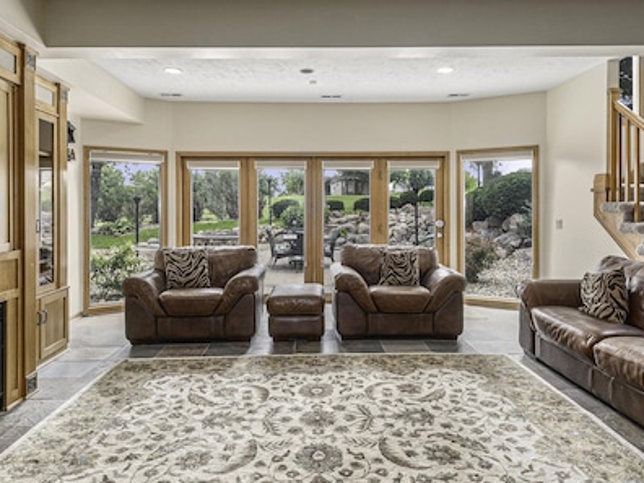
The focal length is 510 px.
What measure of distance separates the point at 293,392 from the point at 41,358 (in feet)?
7.66

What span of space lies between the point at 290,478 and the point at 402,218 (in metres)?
5.19

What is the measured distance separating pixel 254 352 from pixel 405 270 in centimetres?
190

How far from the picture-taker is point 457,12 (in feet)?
12.1

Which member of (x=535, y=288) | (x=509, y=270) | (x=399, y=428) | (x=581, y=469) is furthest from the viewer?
(x=509, y=270)

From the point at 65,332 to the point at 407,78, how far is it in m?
4.45

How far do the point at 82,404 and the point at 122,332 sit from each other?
2.14 meters

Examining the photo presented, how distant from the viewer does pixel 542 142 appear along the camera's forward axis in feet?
21.3

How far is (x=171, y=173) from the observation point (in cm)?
708

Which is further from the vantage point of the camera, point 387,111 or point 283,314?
point 387,111

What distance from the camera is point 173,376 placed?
4138mm

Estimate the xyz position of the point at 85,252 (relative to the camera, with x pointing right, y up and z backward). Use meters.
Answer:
(-2.94, -0.13, -6.42)

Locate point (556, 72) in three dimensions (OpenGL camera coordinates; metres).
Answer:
(2.63, 1.89, -5.56)

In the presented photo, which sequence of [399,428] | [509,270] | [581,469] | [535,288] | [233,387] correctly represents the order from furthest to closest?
[509,270], [535,288], [233,387], [399,428], [581,469]

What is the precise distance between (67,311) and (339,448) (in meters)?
3.38

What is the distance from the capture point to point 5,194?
3.44m

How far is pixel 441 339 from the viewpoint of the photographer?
5.24 m

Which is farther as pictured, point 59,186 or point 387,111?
point 387,111

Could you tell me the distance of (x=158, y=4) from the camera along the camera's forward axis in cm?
373

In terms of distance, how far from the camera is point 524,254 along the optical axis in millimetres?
6769

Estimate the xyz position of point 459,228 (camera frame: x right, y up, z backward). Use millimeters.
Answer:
(1935, 192, -7132)

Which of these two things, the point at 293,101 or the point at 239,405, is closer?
the point at 239,405

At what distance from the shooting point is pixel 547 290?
4549 mm
